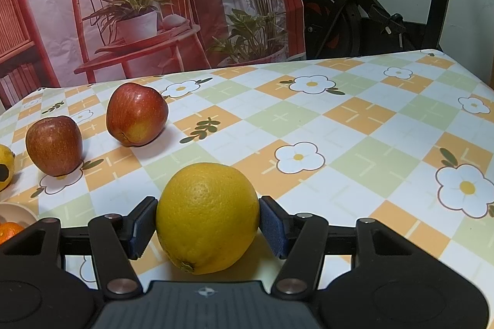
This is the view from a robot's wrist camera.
Q: For a 3 inches opening, is the larger orange narrow enough? Write 1 for yes and 0 for no.
A: 1
Q: Estimate the camera's range to the bowl. (in inches) Digits only.
A: 7.8
Q: What's the camera's distance to the larger orange? (in inches) Digits only.
A: 4.5
